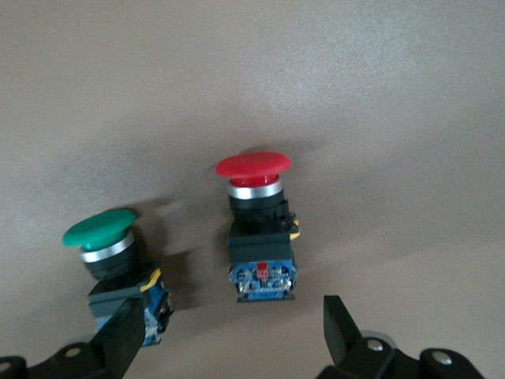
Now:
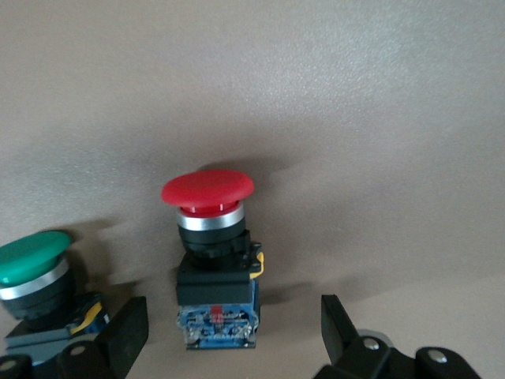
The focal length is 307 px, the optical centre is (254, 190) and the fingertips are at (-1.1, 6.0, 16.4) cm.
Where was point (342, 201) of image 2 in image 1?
[362, 176]
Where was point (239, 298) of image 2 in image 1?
[280, 256]
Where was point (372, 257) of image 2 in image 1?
[390, 224]
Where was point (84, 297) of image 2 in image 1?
[146, 265]
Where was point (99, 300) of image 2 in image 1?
[158, 267]
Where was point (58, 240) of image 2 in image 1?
[125, 216]
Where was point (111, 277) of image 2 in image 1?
[167, 248]
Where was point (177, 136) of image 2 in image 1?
[222, 125]
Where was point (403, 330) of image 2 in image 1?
[419, 289]
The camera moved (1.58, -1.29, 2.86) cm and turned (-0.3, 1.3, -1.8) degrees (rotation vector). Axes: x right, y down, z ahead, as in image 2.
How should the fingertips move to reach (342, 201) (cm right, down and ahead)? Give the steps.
Same point in image 1: (362, 176)
Lens distortion: small
With the camera's turn undone = (362, 176) rotated by (0.3, -1.3, 1.8) degrees = (355, 178)
Disparity in y = 178 − 201 = -23 px
Pixels from centre = 178 − 190 = -12 px
Depth = (focal length × move down − pixels from centre × move ahead) ÷ disparity = (307 × (-1.29) − (-12) × 2.86) ÷ (-23) = (-396.03 − (-34.32)) ÷ (-23) = -361.71 ÷ (-23) = 15.7 cm
Right of the camera = (x − centre x) × depth ÷ focal length = (342 − 254) × 15.7 ÷ 307 = 4.5 cm
Down from the camera = (y − centre y) × depth ÷ focal length = (201 − 190) × 15.7 ÷ 307 = 0.6 cm
Offset = (right, down, depth) − fingertips = (4.5, 0.6, 15.7) − (-1.1, 6.0, 16.4) = (5.6, -5.4, -0.7) cm
Between the fingers? no
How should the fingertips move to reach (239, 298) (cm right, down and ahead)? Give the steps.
Same point in image 1: (280, 256)
Lens distortion: small
With the camera's turn undone = (280, 256) rotated by (0.3, -1.3, 1.8) degrees = (271, 255)
Disparity in y = 255 − 298 = -43 px
Pixels from centre = 255 − 190 = 65 px
Depth = (focal length × move down − pixels from centre × move ahead) ÷ disparity = (307 × (-1.29) − 65 × 2.86) ÷ (-43) = (-396.03 − 185.9) ÷ (-43) = -581.93 ÷ (-43) = 13.5 cm
Right of the camera = (x − centre x) × depth ÷ focal length = (239 − 254) × 13.5 ÷ 307 = -0.7 cm
Down from the camera = (y − centre y) × depth ÷ focal length = (298 − 190) × 13.5 ÷ 307 = 4.7 cm
Offset = (right, down, depth) − fingertips = (-0.7, 4.7, 13.5) − (-1.1, 6.0, 16.4) = (0.4, -1.3, -2.9) cm
Between the fingers? maybe
